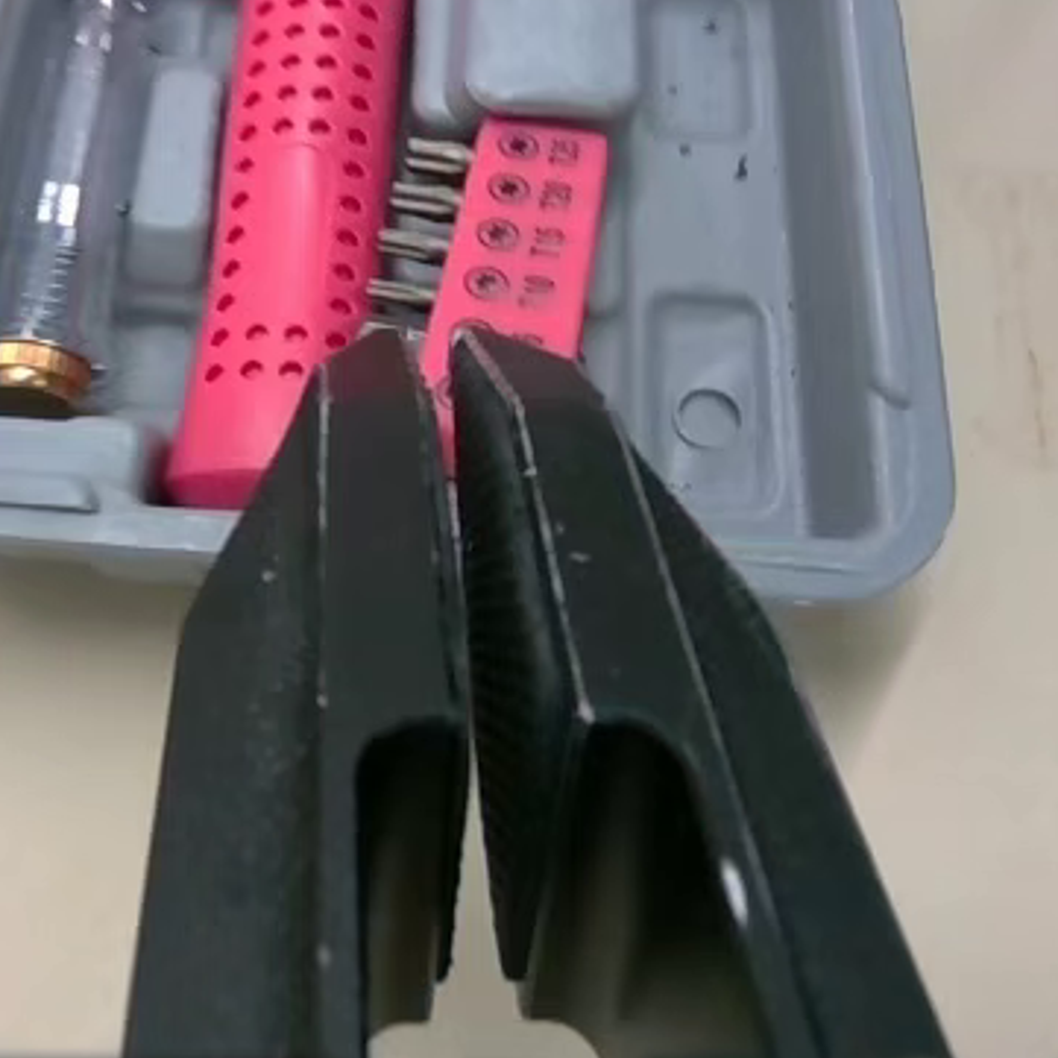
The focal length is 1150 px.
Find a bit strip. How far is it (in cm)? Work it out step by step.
Pixel: (511, 268)
Endpoints: (445, 278), (585, 306)
Span in pixels = √((585 − 445)² + (306 − 278)²) = 143 px
Physical span ≈ 1.7 cm
Depth = focal length × physical span / span in pixels = 1150 × 1.7 / 143 = 13.7 cm
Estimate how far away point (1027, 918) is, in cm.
11.2
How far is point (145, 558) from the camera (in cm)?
11.8
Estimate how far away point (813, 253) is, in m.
0.139
